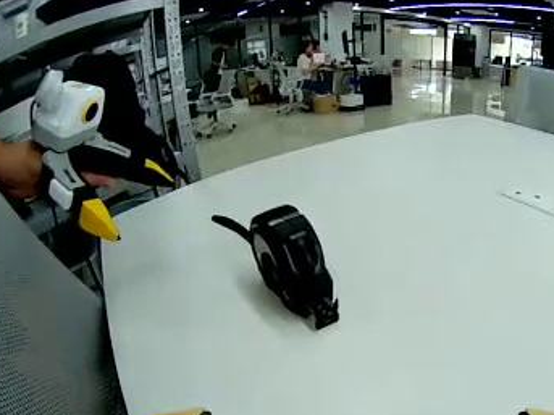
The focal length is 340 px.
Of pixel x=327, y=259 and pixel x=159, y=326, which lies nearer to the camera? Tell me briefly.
Looks like pixel x=159, y=326.

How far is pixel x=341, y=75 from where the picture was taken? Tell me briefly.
Around 469.1 cm.

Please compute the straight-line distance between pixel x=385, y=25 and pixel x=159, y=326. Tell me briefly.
About 648.7 cm, straight-line.

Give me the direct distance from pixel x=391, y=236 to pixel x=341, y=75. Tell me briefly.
About 478.3 cm, straight-line.

